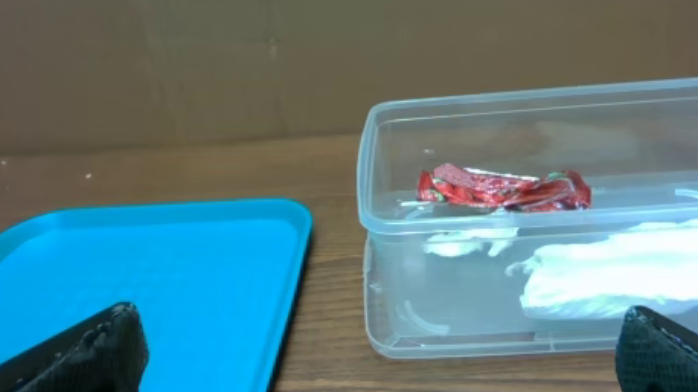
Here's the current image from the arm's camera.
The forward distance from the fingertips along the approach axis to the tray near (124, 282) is twenty-five centimetres.
